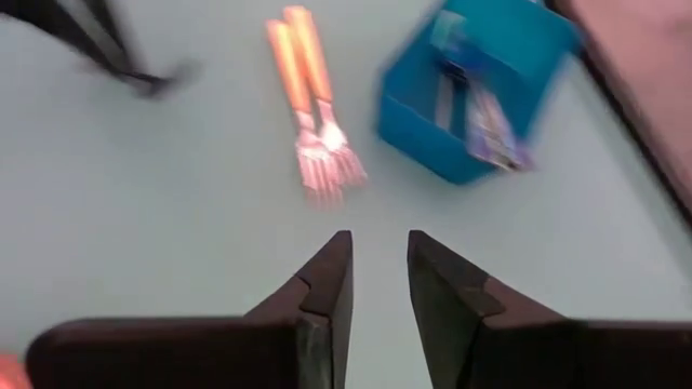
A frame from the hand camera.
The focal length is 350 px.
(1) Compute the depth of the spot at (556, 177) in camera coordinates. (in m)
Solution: 0.339 metres, roughly.
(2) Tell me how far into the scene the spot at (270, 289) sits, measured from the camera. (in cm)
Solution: It's 26.6 centimetres away.
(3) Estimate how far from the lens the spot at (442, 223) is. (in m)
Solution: Maybe 0.305 metres.
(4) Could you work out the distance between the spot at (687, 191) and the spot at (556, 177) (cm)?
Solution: I get 12.2 centimetres.
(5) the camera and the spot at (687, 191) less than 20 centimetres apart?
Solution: No.
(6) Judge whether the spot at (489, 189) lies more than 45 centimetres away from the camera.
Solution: No.
